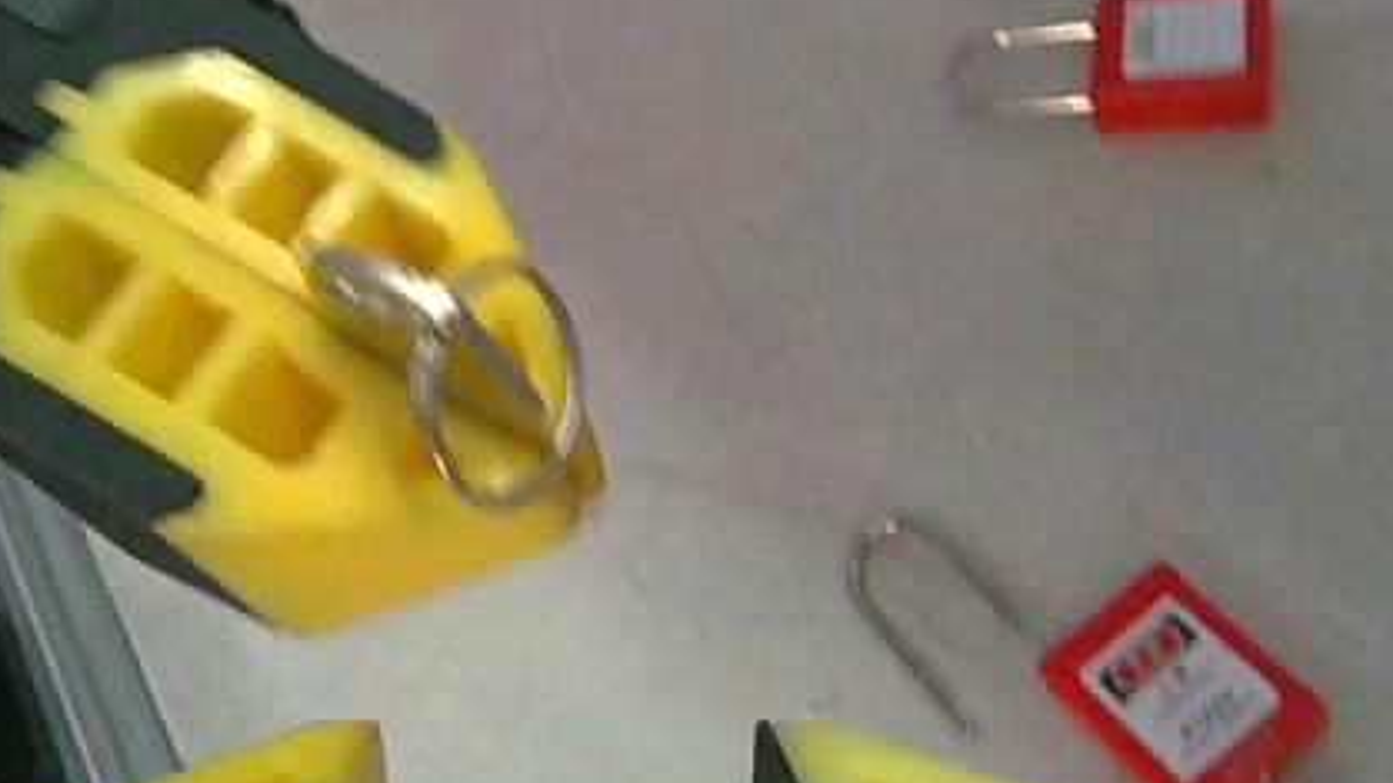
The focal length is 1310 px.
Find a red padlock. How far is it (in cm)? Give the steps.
Location: (1178, 678)
Edge pixels: (1101, 742), (1175, 567)
Size in the image = √((1175 - 1101)² + (742 - 567)²) = 190 px
True size ≈ 4.3 cm
Distance = focal length · true size / size in the image = 1310 · 4.3 / 190 = 29.6 cm
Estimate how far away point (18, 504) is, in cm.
49.0
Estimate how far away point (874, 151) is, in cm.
40.9
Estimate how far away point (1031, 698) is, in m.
0.311
